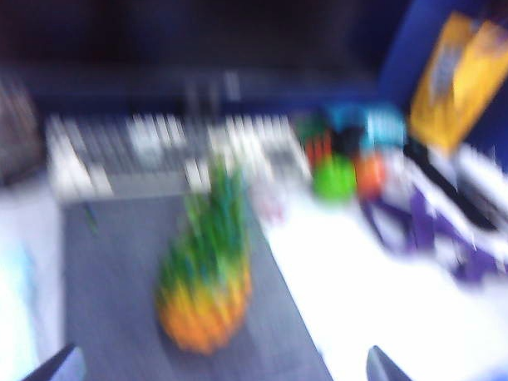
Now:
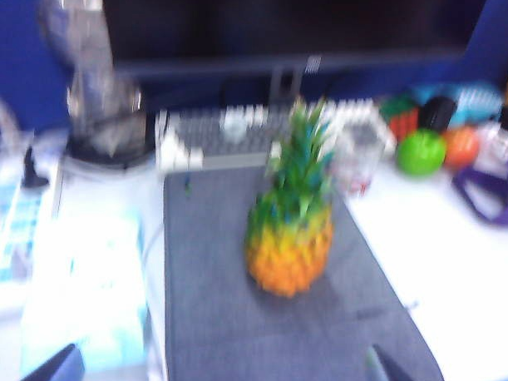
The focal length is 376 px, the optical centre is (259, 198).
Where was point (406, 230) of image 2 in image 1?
[320, 261]
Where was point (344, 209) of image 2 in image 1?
[263, 241]
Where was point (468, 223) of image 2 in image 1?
[375, 251]
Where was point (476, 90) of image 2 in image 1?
[384, 116]
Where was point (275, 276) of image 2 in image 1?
[192, 336]
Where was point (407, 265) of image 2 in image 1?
[322, 300]
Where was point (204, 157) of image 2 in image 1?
[113, 184]
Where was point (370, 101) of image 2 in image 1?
[286, 120]
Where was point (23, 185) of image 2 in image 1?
out of view
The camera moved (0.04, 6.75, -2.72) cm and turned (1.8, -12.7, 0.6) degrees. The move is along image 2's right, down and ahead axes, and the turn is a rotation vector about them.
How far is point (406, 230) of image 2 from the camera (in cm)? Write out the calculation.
In image 1: (320, 261)
Lens distortion: small
Without the rotation = (320, 261) rotated by (-1.8, 12.7, -0.6) degrees = (412, 277)
Disparity in y = 277 - 230 = 47 px
Pixels from centre = 277 - 198 = 79 px
Depth = (focal length × move down - pixels from centre × move ahead) / disparity = (376 × 6.75 - 79 × (-2.72)) / 47 = (2538 - (-214.88)) / 47 = 2752.88 / 47 = 58.6 cm
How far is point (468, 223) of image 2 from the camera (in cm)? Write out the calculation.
In image 1: (375, 251)
Lens distortion: small
Without the rotation = (375, 251) rotated by (-1.8, 12.7, -0.6) degrees = (476, 267)
Disparity in y = 267 - 223 = 44 px
Pixels from centre = 267 - 198 = 69 px
Depth = (focal length × move down - pixels from centre × move ahead) / disparity = (376 × 6.75 - 69 × (-2.72)) / 44 = (2538 - (-187.68)) / 44 = 2725.68 / 44 = 61.9 cm
